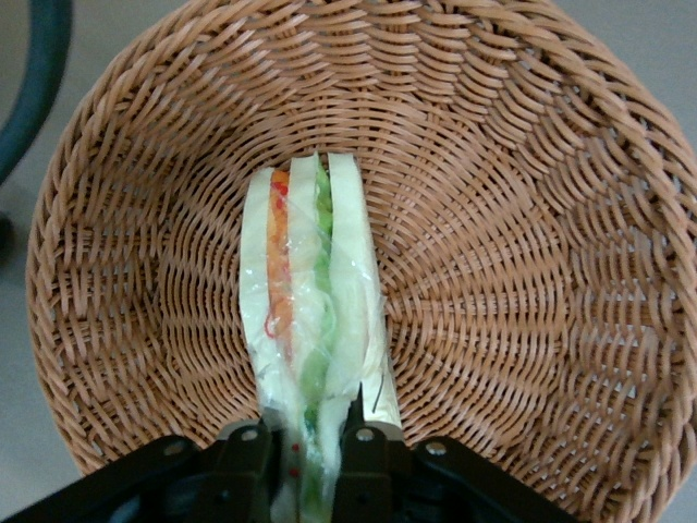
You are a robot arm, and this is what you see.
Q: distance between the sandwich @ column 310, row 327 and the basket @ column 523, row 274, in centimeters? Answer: ~11.4 centimeters
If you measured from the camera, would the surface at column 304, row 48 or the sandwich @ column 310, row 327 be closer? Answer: the sandwich @ column 310, row 327
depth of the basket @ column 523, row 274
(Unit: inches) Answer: ~7.8 inches
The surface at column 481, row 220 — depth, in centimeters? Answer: ~19.9 centimeters
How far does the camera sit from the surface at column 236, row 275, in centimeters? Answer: ~22.4 centimeters
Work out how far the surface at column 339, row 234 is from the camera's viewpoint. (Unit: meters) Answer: ~0.153 meters
